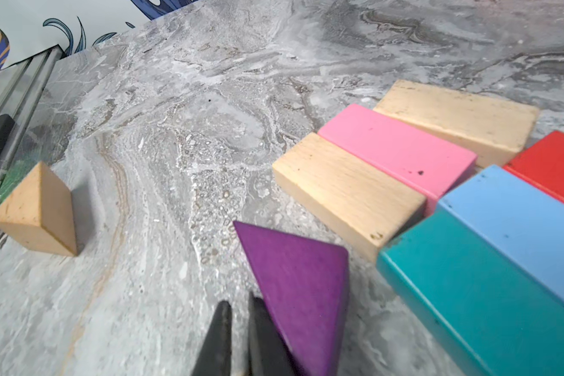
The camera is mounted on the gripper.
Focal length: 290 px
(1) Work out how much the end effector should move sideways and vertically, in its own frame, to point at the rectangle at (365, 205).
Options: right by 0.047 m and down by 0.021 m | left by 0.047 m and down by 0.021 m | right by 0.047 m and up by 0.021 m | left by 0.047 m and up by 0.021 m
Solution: right by 0.047 m and up by 0.021 m
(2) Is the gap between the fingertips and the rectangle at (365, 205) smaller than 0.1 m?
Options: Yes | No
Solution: Yes
